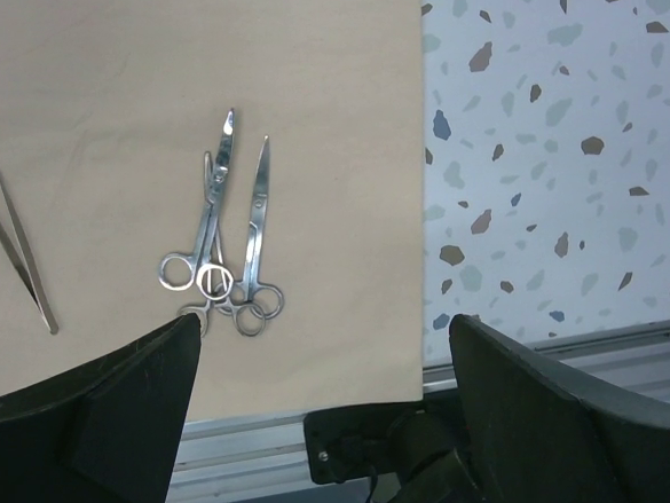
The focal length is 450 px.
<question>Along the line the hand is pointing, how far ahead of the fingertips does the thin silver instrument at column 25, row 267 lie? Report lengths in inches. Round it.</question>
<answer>5 inches from the fingertips.</answer>
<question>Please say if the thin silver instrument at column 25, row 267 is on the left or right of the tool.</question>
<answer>Pretty sure it's left.</answer>
